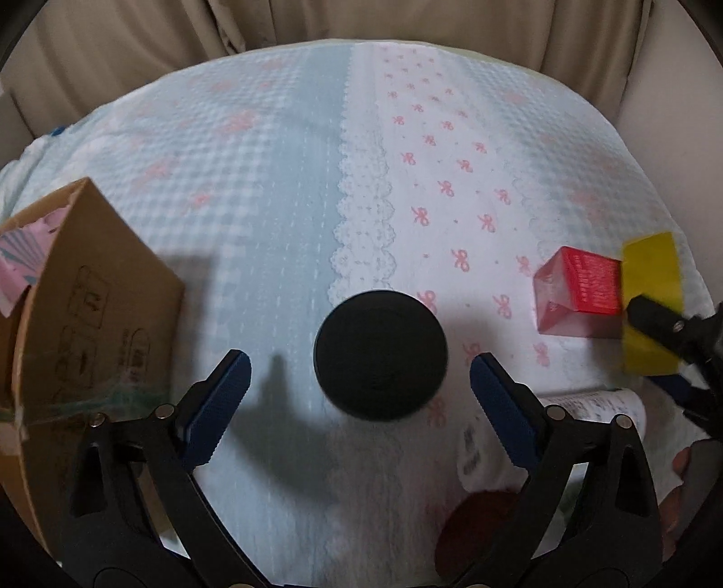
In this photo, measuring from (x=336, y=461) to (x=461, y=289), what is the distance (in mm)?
127

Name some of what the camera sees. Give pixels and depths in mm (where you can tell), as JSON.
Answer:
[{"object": "cardboard box", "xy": [86, 312]}, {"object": "bedspread", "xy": [280, 149], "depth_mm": 236}, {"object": "black-lidded jar", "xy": [381, 354]}, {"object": "yellow tape roll", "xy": [651, 267]}, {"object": "white bottle", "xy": [592, 405]}, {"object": "red box", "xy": [576, 292], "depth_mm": 124}]

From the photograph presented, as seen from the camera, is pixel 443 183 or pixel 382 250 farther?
pixel 443 183

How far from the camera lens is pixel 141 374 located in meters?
0.109

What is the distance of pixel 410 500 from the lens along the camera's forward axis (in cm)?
11.2

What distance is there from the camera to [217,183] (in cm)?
21.4

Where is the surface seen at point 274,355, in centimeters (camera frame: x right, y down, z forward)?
(-4.9, 4.0, 14.9)

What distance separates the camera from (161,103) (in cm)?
32.8

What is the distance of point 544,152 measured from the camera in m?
0.247

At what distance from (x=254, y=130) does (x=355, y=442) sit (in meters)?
0.305

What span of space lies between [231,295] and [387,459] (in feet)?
0.442

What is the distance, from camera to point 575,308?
0.122m

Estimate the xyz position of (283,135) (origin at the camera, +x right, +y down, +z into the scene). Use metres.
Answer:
(-0.080, -0.153, 0.249)

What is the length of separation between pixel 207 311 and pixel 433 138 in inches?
10.07

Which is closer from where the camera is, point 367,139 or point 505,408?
point 505,408

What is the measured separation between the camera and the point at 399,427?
0.433ft

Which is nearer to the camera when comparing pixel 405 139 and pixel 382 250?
pixel 382 250

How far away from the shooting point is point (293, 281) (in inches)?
6.74
